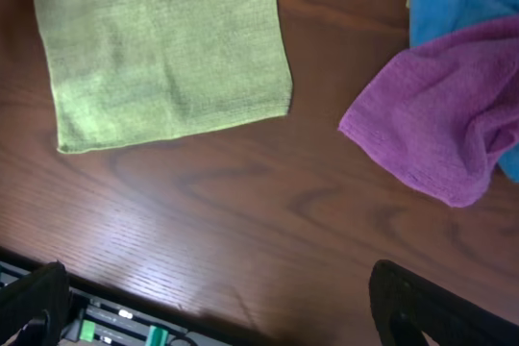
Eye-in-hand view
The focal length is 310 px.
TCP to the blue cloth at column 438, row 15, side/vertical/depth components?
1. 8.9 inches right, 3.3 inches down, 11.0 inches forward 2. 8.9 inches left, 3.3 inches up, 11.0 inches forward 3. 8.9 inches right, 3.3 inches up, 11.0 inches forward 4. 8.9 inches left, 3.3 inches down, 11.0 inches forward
3
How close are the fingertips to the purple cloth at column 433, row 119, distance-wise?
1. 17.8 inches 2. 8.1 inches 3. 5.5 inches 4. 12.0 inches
4
